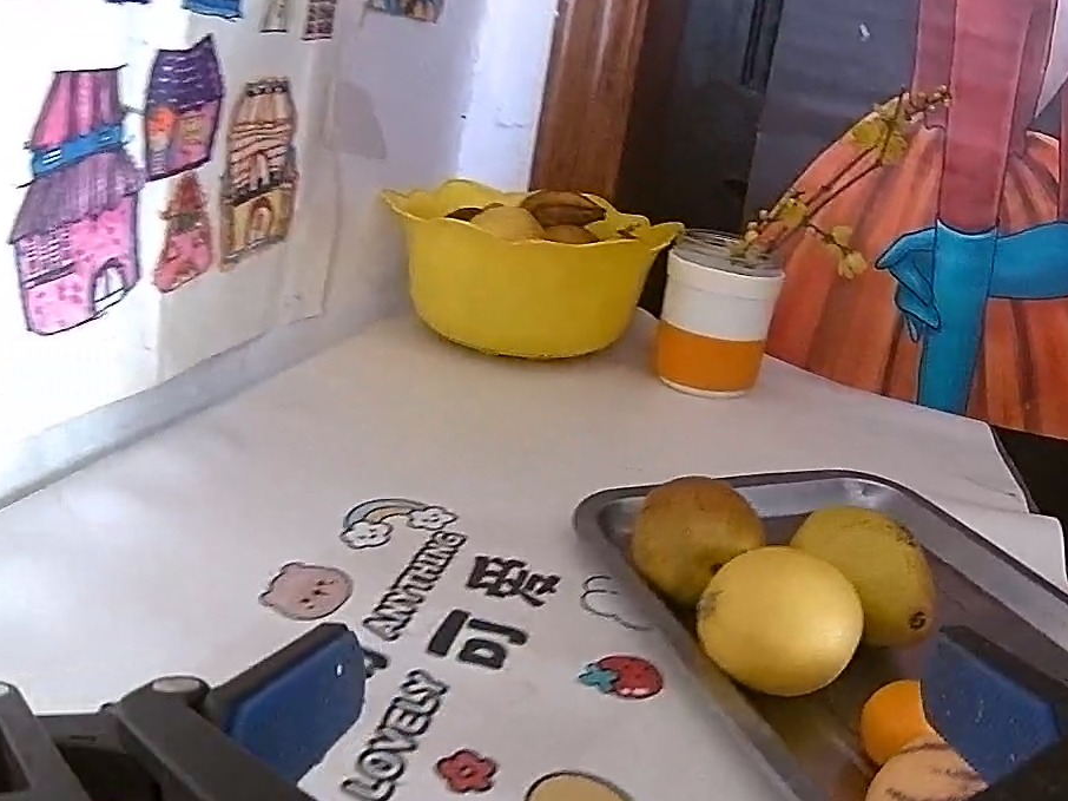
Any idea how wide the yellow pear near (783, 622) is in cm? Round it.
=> ~6 cm.
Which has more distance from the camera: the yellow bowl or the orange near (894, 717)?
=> The yellow bowl.
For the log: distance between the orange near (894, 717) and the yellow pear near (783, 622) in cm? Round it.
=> ~5 cm.
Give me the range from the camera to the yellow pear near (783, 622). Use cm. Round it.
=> ~29 cm.
